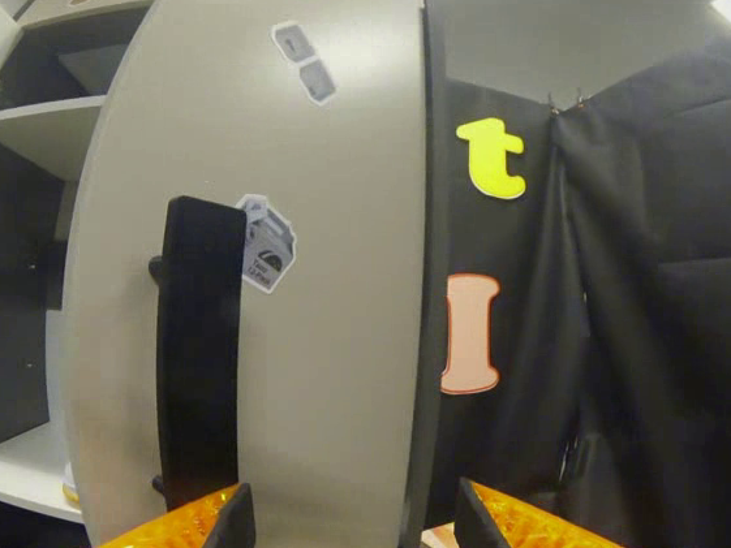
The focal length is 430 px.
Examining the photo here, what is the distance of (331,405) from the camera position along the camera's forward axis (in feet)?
0.94

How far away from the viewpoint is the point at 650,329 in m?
0.76

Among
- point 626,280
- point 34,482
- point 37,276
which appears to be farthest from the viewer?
point 626,280

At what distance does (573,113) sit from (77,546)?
1.62 metres

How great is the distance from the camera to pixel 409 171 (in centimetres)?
33.2

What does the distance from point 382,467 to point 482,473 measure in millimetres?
839

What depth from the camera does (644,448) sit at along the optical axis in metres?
0.70

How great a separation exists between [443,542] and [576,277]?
2.701ft

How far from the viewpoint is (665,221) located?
73.6cm

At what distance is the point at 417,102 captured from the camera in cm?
34.6

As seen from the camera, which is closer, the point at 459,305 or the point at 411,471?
the point at 411,471

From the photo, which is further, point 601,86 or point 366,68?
point 601,86

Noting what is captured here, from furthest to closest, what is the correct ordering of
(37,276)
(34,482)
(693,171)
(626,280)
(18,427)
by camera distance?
1. (626,280)
2. (693,171)
3. (37,276)
4. (18,427)
5. (34,482)

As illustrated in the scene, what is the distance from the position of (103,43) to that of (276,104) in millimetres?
365

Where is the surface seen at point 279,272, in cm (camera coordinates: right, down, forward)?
(-5.9, -0.2, 28.1)

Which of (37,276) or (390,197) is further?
(37,276)

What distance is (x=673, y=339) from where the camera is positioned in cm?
68.7

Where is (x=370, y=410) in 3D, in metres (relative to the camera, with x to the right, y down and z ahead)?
(0.004, 0.117, 0.299)

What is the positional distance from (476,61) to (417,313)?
1.20 m

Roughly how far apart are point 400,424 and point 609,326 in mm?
826

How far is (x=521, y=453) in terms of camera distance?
0.95m

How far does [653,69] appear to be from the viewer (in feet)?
2.42

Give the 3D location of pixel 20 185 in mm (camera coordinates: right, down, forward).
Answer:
(-458, -153, 406)
